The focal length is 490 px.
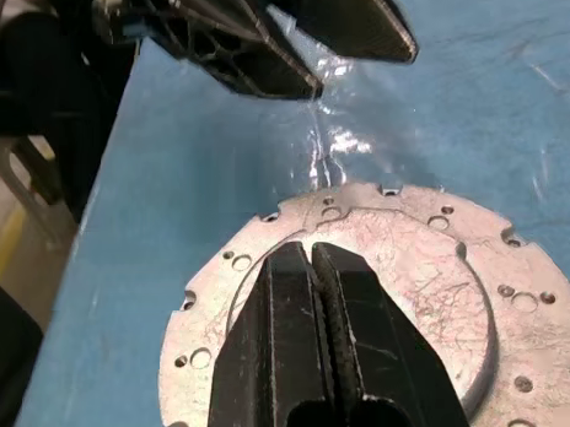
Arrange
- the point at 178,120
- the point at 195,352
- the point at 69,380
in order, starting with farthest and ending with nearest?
1. the point at 178,120
2. the point at 69,380
3. the point at 195,352

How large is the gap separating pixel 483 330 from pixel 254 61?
94 mm

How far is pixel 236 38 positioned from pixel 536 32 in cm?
18.7

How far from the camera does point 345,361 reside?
6.5 cm

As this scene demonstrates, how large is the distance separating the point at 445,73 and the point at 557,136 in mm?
71

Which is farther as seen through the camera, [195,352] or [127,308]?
[127,308]

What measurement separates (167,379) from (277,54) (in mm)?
90

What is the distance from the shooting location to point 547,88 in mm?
222

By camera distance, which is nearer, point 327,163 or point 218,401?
point 218,401

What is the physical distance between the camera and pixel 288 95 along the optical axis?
0.143 metres

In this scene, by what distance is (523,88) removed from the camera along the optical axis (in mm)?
226

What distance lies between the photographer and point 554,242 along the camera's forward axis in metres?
0.168

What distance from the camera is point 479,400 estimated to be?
10.6cm

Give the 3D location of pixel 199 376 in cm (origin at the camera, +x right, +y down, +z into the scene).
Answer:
(-2.1, 3.9, 11.5)

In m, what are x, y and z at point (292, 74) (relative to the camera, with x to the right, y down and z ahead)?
(0.002, -0.039, 0.136)

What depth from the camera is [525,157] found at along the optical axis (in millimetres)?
197

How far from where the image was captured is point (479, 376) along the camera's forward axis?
10.5 cm

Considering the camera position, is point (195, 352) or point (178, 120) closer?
point (195, 352)

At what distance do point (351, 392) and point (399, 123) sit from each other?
190mm

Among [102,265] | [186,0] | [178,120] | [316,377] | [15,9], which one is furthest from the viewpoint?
[15,9]

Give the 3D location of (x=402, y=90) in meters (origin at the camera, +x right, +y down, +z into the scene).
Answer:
(0.060, -0.063, 0.252)

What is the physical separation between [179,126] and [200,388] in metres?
0.205

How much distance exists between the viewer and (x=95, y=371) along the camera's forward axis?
184 mm
